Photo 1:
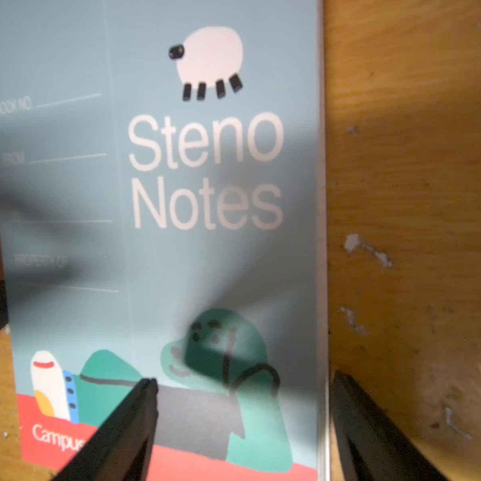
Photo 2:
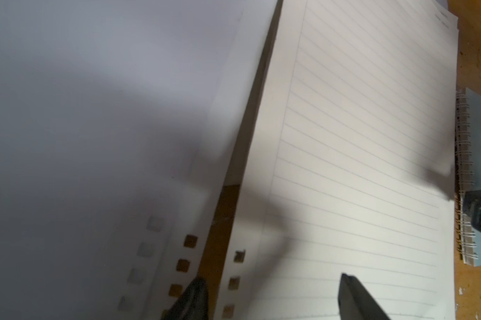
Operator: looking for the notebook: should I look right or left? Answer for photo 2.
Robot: Right.
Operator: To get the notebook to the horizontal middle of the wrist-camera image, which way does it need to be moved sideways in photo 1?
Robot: Right.
